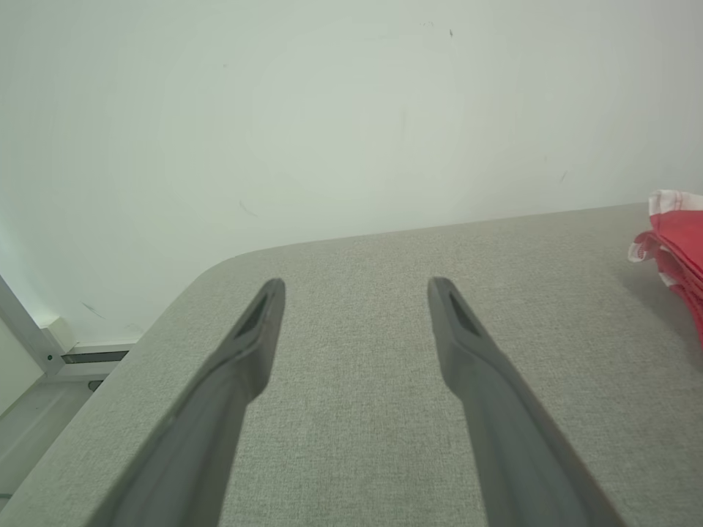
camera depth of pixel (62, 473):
0.26 metres.
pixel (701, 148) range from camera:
0.59 metres.
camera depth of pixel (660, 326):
0.27 metres.
